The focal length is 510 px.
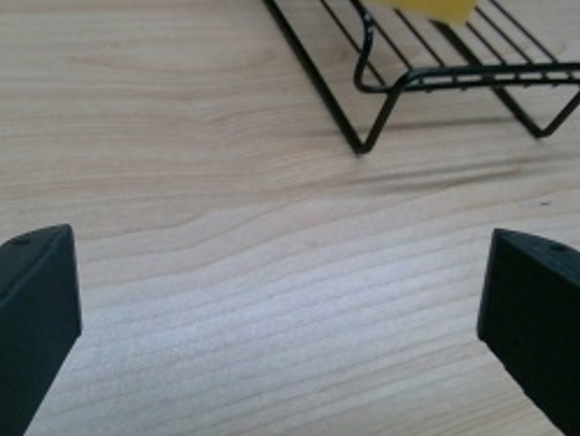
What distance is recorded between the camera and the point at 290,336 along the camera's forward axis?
0.163 metres

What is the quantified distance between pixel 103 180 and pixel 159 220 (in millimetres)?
27

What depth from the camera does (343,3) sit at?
1.010 feet

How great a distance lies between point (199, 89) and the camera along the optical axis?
225 mm

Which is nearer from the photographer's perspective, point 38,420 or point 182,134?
point 38,420

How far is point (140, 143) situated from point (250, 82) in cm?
6.8

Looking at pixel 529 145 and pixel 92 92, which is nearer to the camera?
pixel 92 92

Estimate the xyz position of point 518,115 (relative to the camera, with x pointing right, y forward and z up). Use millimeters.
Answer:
(117, 277, 53)

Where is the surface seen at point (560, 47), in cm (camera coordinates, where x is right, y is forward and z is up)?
(17.1, 34.5, 10.9)

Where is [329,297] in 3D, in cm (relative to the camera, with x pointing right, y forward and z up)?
(1.3, 17.6, -2.7)

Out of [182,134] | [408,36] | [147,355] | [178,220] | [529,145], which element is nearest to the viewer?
[147,355]

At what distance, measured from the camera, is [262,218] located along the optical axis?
0.189 metres

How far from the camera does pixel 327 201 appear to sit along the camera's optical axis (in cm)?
20.4

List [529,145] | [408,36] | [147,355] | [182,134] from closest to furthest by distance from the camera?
[147,355]
[182,134]
[529,145]
[408,36]

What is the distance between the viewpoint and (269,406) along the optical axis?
0.482ft

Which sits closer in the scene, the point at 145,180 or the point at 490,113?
the point at 145,180

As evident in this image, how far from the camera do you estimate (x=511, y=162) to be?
0.830 feet

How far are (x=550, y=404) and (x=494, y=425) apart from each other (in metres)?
0.091

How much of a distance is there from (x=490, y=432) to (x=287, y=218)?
96 mm

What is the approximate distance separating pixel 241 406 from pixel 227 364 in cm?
1.3

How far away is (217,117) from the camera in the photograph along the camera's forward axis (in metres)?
0.217

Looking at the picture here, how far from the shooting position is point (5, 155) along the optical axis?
173mm

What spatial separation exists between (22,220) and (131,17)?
0.133 m
